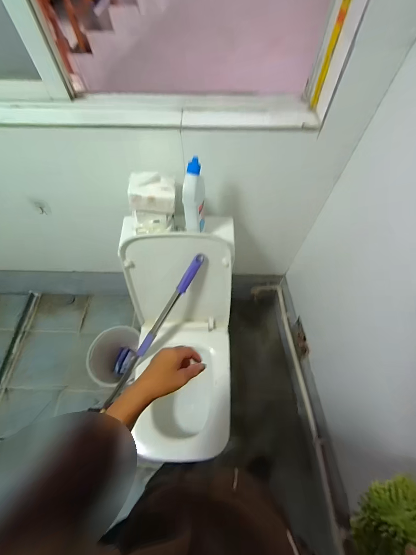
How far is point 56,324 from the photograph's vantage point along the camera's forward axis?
1.398 m

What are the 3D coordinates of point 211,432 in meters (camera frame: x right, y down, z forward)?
(0.010, 0.519, 0.827)

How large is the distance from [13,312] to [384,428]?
1.936 metres

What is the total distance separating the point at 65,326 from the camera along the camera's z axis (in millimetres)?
1403

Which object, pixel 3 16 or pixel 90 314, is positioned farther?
pixel 90 314

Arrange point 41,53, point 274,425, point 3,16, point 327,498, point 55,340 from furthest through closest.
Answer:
point 55,340
point 274,425
point 327,498
point 41,53
point 3,16

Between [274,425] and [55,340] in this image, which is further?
[55,340]

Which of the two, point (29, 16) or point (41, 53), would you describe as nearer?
point (29, 16)

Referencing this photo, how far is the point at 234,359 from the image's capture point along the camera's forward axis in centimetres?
136.6

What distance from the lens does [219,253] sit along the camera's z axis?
0.728 m

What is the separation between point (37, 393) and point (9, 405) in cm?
12.4

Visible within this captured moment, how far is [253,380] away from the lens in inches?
52.52

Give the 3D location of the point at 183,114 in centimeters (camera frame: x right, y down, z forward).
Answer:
(-6.3, -41.9, 63.4)

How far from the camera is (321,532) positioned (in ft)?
3.199

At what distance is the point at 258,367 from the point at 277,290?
0.439 m

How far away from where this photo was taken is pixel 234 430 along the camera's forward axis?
1238 millimetres

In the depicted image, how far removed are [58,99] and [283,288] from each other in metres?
1.130

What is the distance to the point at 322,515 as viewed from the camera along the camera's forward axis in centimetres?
100.5

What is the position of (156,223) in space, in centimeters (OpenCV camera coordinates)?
(-14.4, -15.3, 69.7)

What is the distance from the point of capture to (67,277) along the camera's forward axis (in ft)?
4.903

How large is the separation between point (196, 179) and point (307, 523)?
4.476 feet

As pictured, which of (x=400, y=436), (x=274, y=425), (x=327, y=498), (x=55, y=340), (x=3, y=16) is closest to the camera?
(x=3, y=16)

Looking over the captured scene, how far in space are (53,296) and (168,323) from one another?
104.2cm
